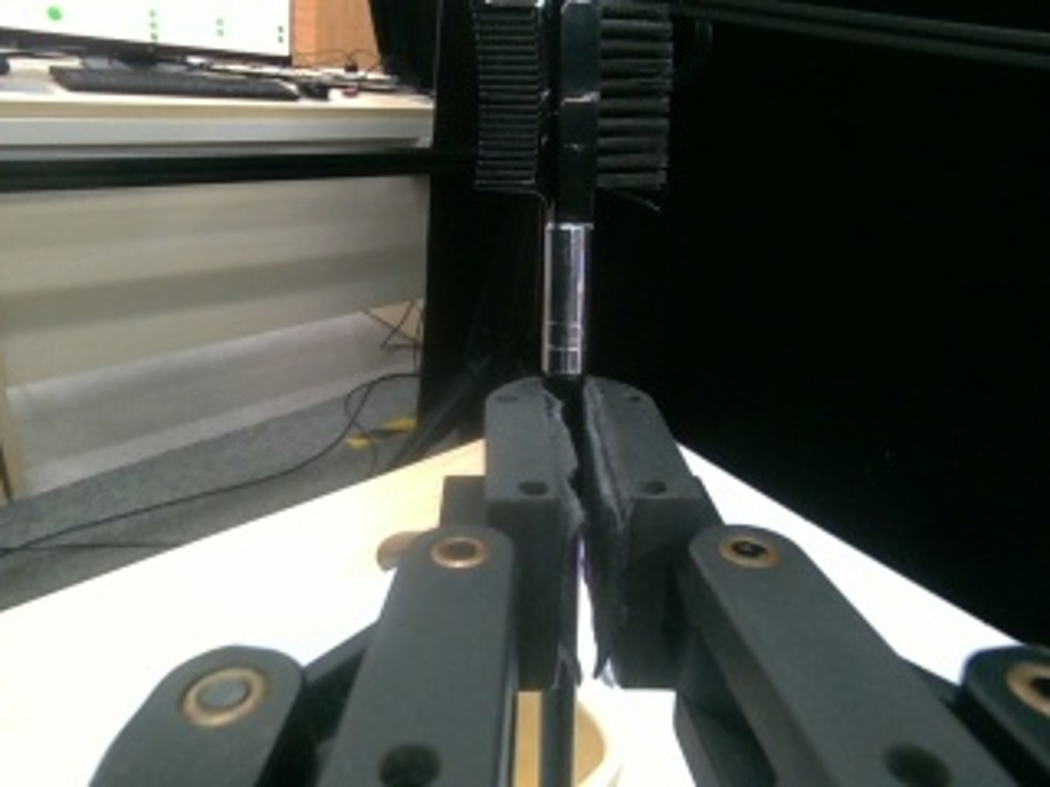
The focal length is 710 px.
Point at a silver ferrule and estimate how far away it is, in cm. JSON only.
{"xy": [566, 237], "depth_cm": 10.0}
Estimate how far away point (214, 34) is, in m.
1.608
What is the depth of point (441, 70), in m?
1.250
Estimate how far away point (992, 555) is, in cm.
87.8
